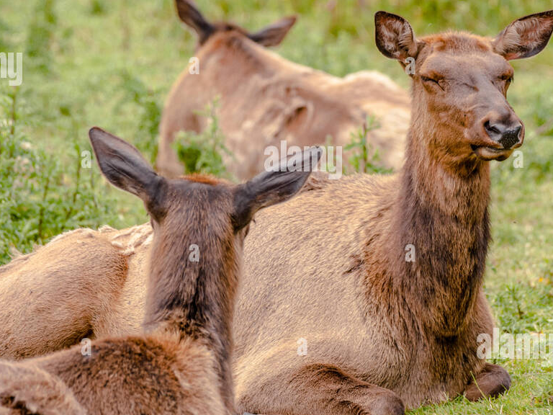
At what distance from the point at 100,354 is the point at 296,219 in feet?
9.03

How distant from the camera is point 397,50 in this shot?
6.49 metres

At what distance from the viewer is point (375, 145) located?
950 centimetres

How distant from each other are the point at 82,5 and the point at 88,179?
7306 millimetres

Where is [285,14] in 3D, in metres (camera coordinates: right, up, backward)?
(0.13, 2.77, -15.55)

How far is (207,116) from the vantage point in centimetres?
1038

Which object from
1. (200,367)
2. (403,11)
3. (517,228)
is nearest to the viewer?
(200,367)

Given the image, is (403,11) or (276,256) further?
(403,11)

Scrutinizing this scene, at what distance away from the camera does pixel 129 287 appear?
6267mm

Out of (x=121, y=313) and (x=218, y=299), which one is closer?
(x=218, y=299)

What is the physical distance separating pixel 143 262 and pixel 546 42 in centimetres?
278

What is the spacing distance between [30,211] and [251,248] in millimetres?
2178

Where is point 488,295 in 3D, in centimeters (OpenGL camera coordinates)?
(153, -64, -780)

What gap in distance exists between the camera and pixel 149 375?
14.2 feet

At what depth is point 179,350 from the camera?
14.6ft

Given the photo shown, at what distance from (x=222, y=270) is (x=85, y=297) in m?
1.82

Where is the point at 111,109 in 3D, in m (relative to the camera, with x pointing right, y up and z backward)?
(-1.85, 1.10, -12.18)

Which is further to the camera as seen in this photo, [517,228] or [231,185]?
[517,228]

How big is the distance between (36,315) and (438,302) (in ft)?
7.37

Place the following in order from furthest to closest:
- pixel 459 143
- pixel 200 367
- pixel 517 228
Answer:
1. pixel 517 228
2. pixel 459 143
3. pixel 200 367

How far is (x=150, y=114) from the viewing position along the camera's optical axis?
1134 cm

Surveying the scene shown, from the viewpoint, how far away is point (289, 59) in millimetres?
13361
